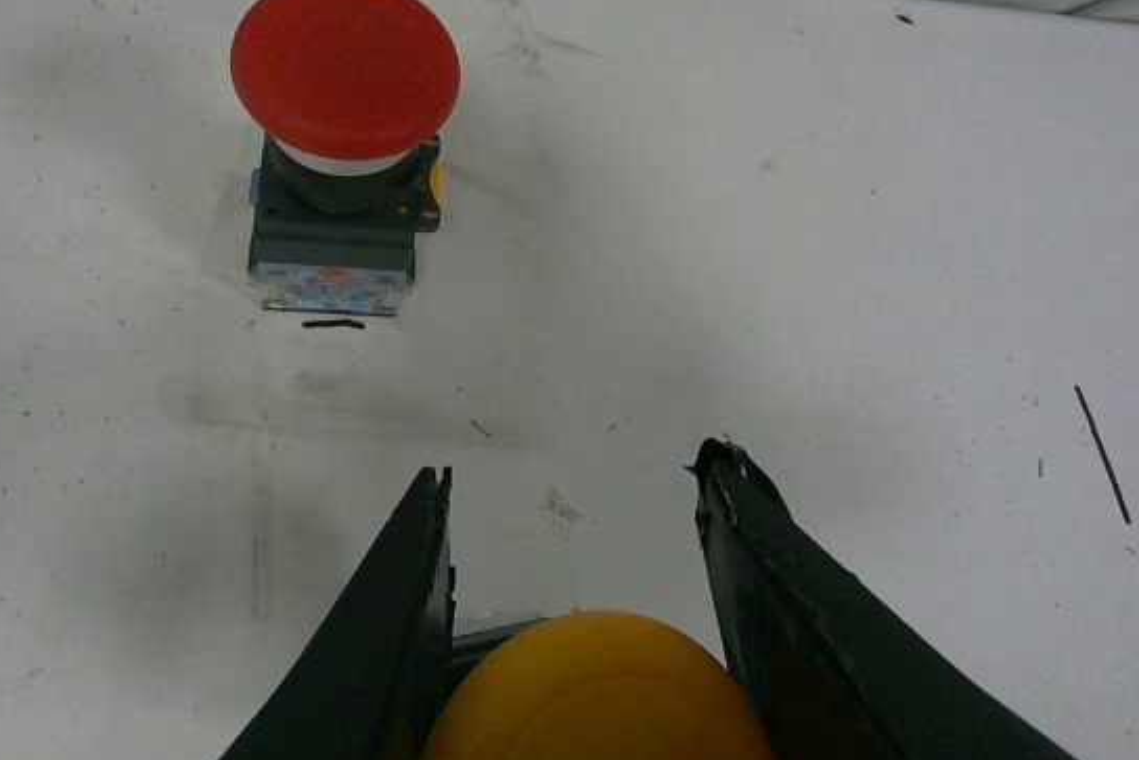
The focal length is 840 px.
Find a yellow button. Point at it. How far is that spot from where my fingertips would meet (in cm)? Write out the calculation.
Where the fingertips would meet: pixel (535, 480), depth: about 10.0 cm
Yellow button: pixel (595, 702), depth: about 7.2 cm
Forward = object depth - fingertip depth = 7.2 - 10.0 = -2.8 cm
Right of the fingertips: about 0.3 cm
Down from the fingertips: about 1.3 cm
Distance = sqrt(forward^2 + right^2 + down^2) = sqrt((-2.8)^2 + 0.3^2 + 1.3^2) = 3.1 cm
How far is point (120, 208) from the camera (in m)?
0.200
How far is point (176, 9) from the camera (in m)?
0.228
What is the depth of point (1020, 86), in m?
0.282
